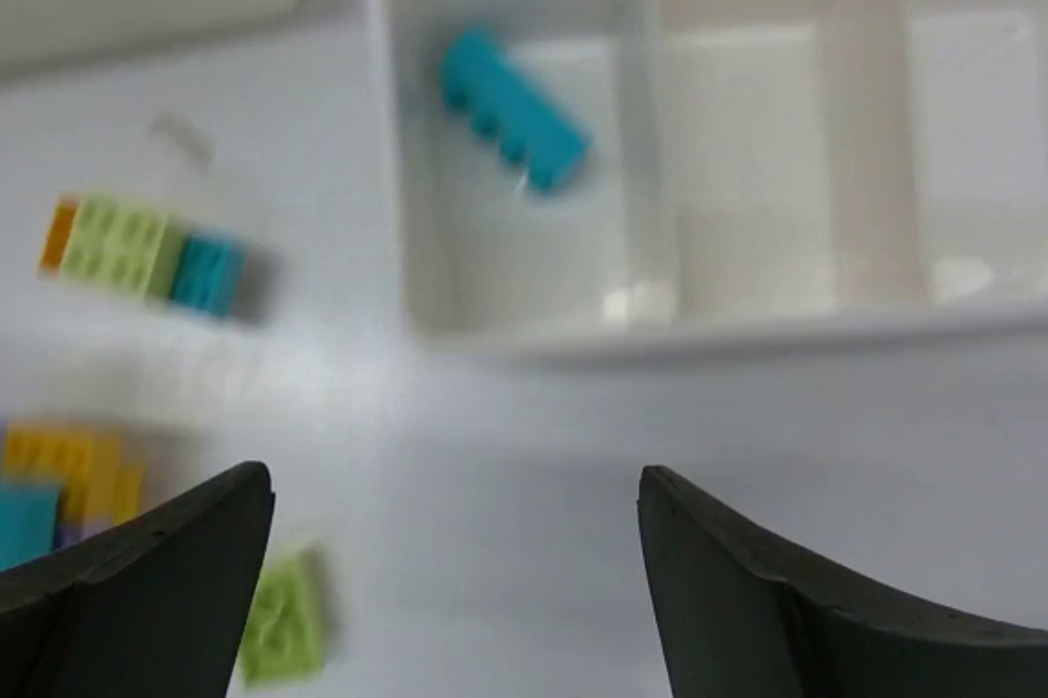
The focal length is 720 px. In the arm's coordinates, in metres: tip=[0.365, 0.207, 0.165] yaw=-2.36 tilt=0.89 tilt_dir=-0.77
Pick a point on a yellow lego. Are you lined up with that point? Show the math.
Yellow lego: at (75, 457)
Spot straight below the gripper: (475, 444)
Offset right in the image ≈ -0.140 m
Offset up in the image ≈ -0.003 m
Image right, in the arm's axes = (cos(yaw), sin(yaw)) = (cos(-2.36), sin(-2.36)) = (-0.710, -0.704)
Image up, in the arm's axes = (-sin(yaw), cos(yaw)) = (0.704, -0.710)
Move = offset right * image right + offset up * image up = -0.140 * (-0.710, -0.704) + (-0.003) * (0.704, -0.710) = (0.097, 0.101) m
New position = tip + move = (0.365, 0.207) + (0.097, 0.101) = (0.462, 0.308) m
Distance to move = sqrt(0.097^2 + 0.101^2) = 0.140 m
Lined up (within 0.02 m)? 0.140 >= 0.02, so no
